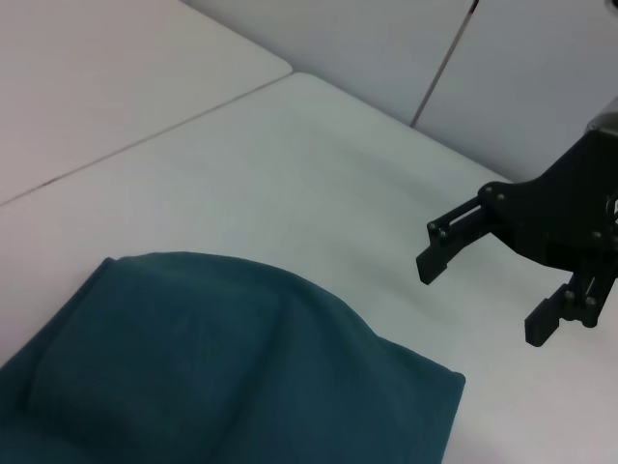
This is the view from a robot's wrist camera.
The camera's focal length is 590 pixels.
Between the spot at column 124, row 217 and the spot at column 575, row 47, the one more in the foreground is the spot at column 124, row 217.
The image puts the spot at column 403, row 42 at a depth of 781 millimetres.
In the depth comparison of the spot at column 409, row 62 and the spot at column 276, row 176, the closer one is the spot at column 276, row 176.
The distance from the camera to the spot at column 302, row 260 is 499 millimetres.
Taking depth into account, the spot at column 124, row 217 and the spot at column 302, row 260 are 149 millimetres apart.
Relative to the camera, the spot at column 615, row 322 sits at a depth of 595 millimetres.
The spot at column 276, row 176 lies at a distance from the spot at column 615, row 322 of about 370 millimetres.
